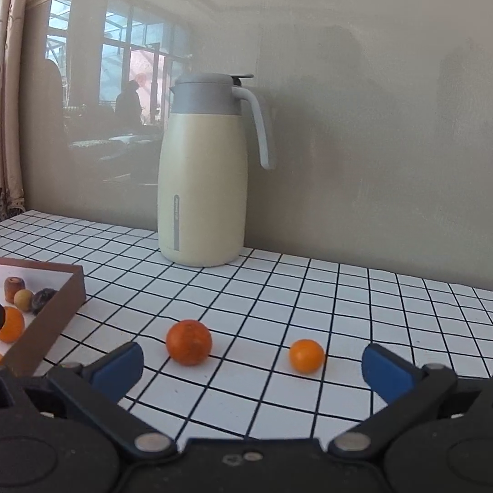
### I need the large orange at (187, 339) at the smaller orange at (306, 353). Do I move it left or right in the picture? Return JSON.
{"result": "right"}

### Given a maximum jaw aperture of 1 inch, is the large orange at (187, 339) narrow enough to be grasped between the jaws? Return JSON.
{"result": false}

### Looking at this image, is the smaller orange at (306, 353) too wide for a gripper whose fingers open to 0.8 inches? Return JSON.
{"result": true}

